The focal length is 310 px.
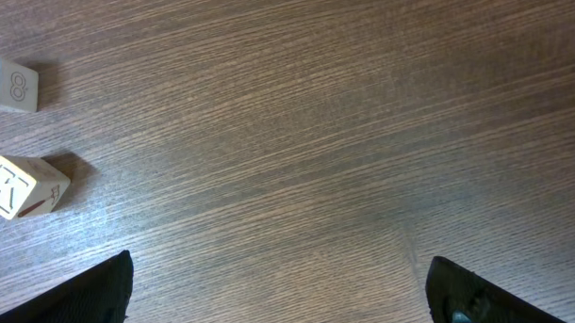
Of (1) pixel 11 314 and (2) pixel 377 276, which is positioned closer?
(1) pixel 11 314

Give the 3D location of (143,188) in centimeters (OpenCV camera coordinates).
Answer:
(-10.1, 1.9, 21.2)

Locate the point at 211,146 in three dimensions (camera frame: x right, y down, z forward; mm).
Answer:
(-54, -11, 214)

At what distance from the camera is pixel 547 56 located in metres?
0.220

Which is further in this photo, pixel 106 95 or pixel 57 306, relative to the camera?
pixel 106 95

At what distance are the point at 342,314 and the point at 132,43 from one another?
242 millimetres

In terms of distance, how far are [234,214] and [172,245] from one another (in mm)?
48

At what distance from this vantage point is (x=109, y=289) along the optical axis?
8.2 centimetres

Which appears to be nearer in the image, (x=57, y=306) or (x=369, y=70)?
(x=57, y=306)

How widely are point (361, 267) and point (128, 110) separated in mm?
197

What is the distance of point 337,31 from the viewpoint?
0.220 meters

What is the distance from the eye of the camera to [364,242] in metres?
0.211

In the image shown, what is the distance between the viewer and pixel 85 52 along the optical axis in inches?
8.56

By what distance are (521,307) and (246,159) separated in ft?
0.561

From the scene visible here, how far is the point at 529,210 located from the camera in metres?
0.213

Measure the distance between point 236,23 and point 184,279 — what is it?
185mm

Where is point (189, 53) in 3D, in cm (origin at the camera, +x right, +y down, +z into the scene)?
(-7.1, -7.8, 21.8)

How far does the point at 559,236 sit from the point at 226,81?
254 millimetres

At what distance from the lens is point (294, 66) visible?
21.8 centimetres

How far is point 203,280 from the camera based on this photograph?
0.208 m

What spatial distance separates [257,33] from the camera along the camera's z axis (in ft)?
0.720
